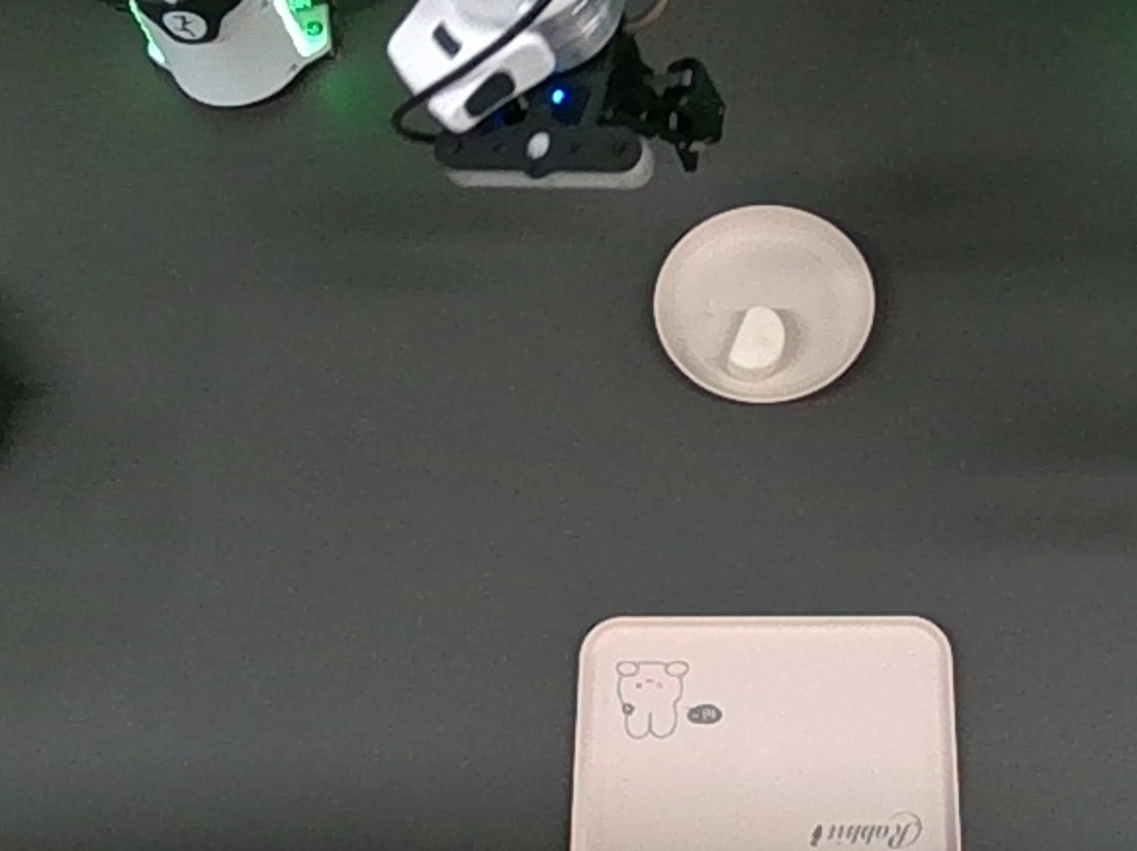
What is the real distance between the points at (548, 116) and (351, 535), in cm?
53.7
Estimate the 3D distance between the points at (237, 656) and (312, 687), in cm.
7.1
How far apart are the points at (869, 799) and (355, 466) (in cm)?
52.8
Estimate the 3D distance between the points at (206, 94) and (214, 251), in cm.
16.2
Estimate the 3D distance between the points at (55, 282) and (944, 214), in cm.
84.1
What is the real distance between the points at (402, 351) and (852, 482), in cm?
42.8
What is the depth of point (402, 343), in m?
1.170
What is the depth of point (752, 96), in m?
1.235
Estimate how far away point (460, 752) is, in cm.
103.7
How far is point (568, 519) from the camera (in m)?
1.106
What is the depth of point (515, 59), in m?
0.665
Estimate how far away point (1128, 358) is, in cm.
113.3
